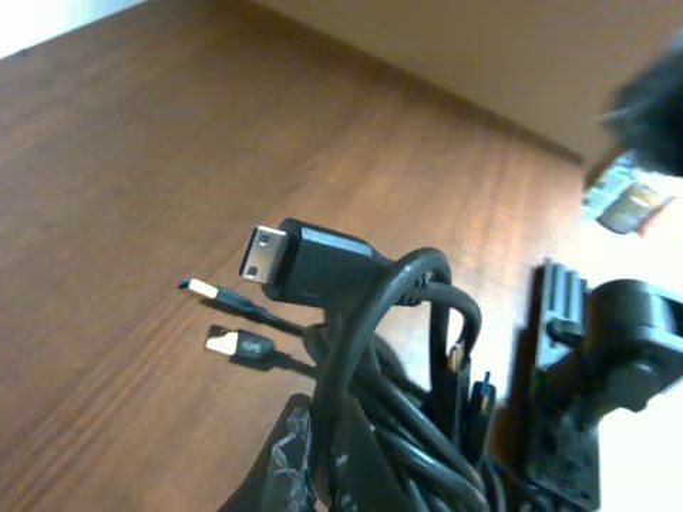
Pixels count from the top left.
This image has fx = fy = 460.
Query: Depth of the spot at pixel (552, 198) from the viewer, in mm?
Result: 730
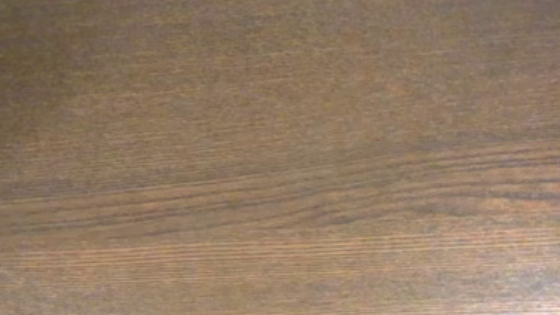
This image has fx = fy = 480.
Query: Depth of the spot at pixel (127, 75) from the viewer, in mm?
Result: 326
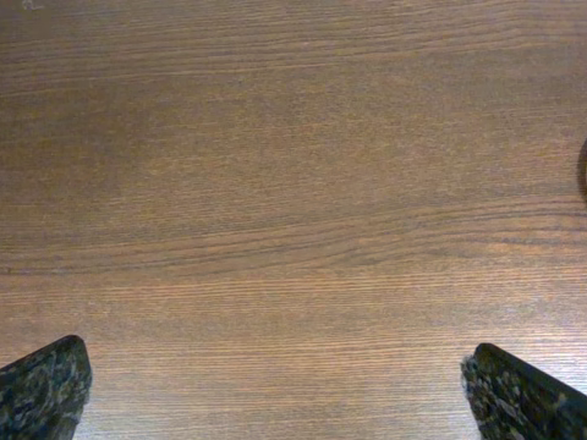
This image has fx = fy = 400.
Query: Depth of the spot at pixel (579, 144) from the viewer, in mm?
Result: 309
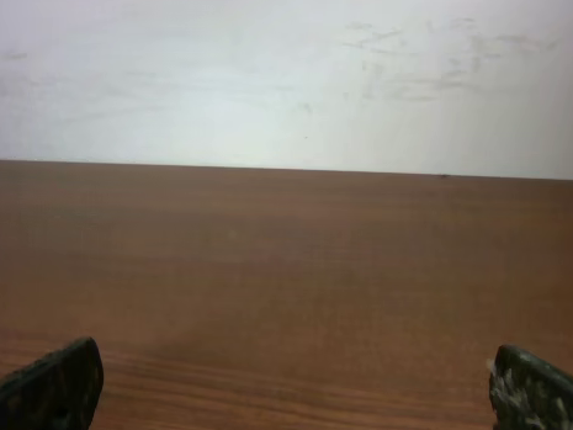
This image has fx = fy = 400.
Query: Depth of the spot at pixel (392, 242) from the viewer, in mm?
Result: 448
